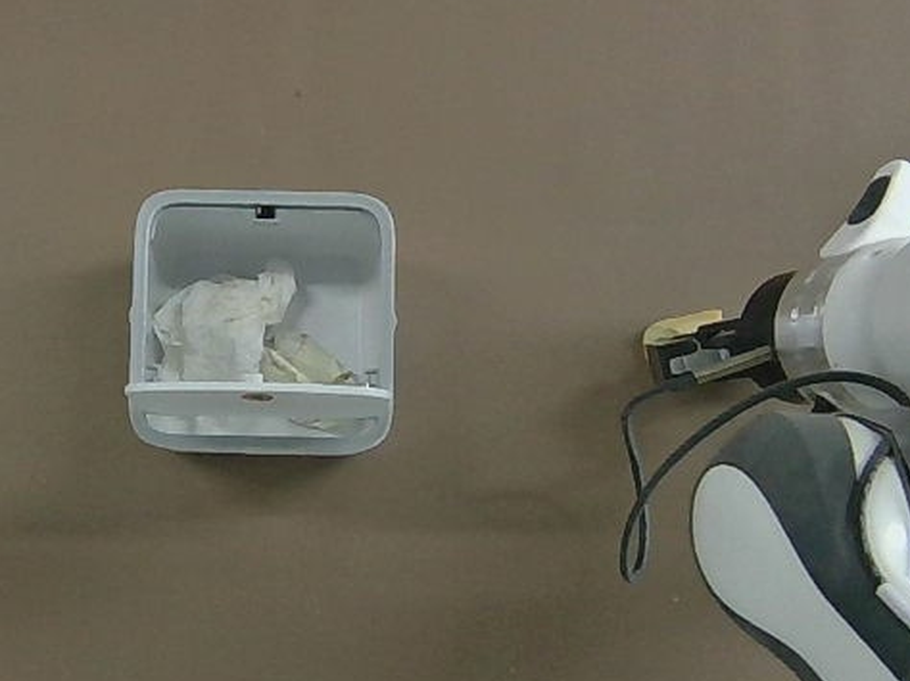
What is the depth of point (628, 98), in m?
0.903
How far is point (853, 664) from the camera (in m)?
0.504
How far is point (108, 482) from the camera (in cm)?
86.2
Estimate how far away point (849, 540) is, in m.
0.521
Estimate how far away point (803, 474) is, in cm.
53.9
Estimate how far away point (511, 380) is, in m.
0.884
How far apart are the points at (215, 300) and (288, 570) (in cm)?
18.3
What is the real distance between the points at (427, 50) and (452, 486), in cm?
30.1
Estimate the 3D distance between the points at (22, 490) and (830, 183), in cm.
58.2
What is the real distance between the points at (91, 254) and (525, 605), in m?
0.370
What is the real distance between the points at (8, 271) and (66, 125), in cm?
10.7
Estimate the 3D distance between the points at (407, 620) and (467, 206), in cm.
28.0
